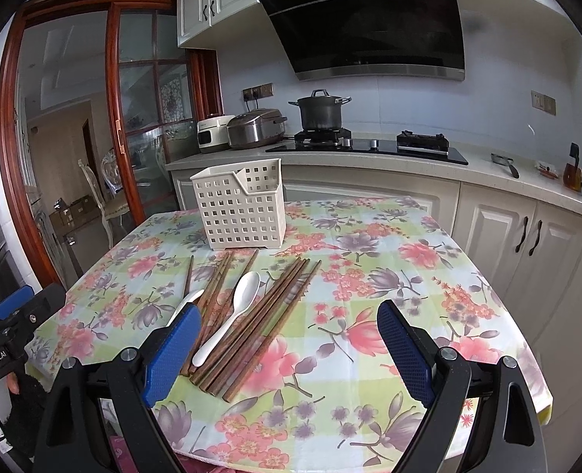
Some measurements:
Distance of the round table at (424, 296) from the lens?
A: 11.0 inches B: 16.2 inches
A
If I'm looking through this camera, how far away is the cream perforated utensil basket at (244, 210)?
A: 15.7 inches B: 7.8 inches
A
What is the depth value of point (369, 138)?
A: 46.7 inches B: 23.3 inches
A
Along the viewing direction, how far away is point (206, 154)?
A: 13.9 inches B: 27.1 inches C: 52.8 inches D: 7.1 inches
C
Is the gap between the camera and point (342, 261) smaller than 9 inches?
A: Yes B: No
B
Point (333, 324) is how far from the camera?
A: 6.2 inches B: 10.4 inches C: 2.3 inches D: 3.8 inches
B
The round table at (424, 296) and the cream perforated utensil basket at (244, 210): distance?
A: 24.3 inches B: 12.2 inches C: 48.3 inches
B
